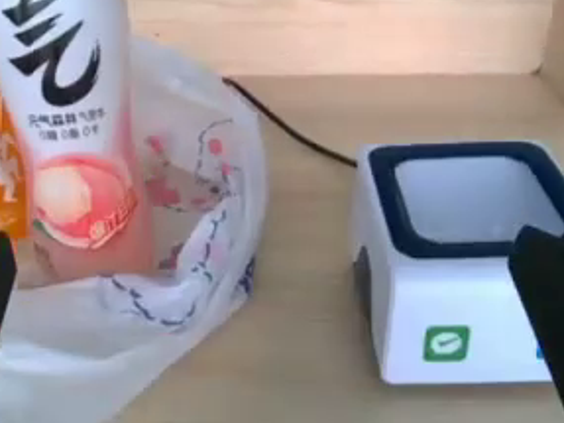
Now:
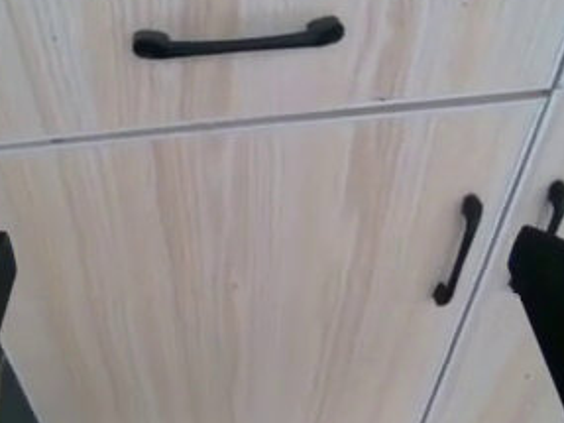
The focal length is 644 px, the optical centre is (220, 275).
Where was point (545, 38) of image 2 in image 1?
out of view
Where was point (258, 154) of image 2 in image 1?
out of view
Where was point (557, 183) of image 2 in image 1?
out of view
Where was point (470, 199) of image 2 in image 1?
out of view
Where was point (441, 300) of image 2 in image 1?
out of view
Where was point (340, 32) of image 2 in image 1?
out of view
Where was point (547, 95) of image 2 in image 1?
out of view
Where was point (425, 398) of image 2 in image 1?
out of view
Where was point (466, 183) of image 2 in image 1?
out of view
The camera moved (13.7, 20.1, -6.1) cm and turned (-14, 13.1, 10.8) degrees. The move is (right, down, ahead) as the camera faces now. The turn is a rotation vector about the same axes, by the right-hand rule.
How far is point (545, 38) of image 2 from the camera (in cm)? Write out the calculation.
Match in image 1: out of view, so can't triangulate
Estimated depth ≈ 45.6 cm
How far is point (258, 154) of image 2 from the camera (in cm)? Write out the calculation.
Match in image 1: out of view, so can't triangulate
Estimated depth ≈ 49.0 cm
